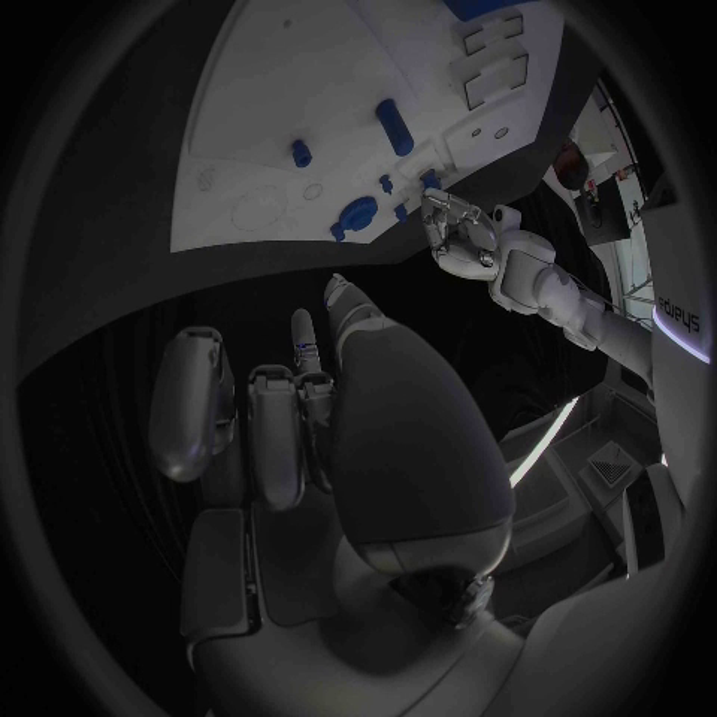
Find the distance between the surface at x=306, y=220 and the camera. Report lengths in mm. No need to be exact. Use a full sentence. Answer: The range from the camera to the surface at x=306, y=220 is 242 millimeters.
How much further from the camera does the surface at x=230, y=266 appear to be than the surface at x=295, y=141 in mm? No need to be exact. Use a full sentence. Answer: The difference in camera distance, the surface at x=230, y=266 minus the surface at x=295, y=141, is 140 millimeters.
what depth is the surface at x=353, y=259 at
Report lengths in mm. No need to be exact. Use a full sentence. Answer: The picture puts the surface at x=353, y=259 at a depth of 519 millimeters.
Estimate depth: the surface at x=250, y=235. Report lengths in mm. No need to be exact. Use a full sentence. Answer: Relative to the camera, the surface at x=250, y=235 sits at a depth of 205 millimeters.
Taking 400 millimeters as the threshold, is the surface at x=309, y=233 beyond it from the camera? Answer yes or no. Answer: No
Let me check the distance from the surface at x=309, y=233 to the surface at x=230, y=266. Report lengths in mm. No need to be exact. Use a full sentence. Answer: The segment joining the surface at x=309, y=233 and the surface at x=230, y=266 has a length of 126 millimeters.
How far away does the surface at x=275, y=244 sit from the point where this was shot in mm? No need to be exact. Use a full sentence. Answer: In camera coordinates, the surface at x=275, y=244 has a depth of 262 millimeters.
